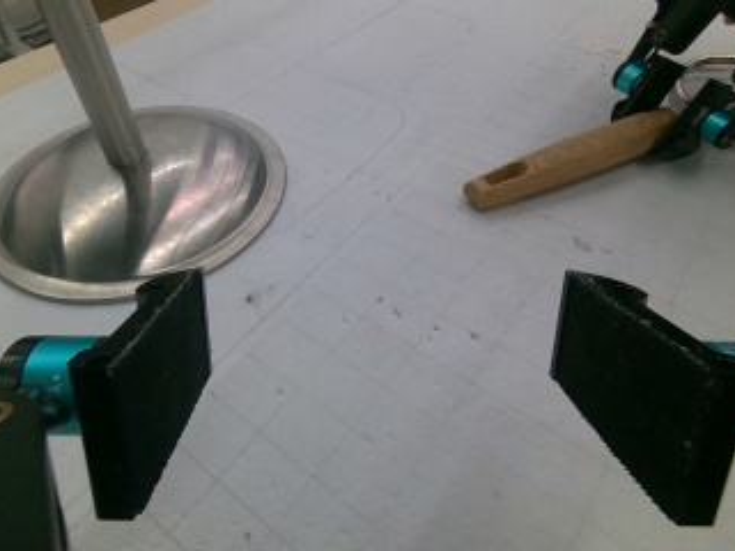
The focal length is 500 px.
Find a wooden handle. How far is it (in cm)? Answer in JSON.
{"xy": [591, 152], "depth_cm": 24.2}
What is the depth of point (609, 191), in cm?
24.6
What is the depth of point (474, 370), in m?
0.18
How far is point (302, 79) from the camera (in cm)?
32.5
